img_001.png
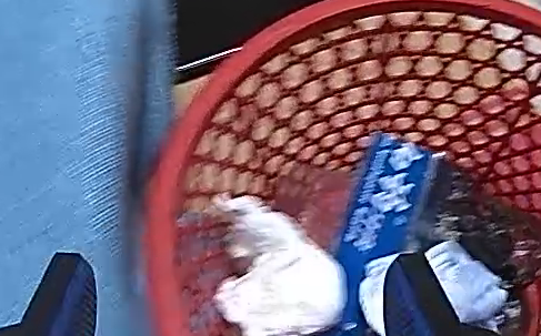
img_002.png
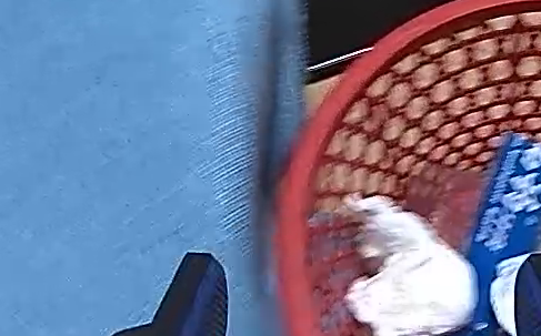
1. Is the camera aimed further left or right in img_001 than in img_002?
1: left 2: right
2: right
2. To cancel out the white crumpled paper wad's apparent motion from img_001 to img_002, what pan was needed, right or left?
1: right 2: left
1: right
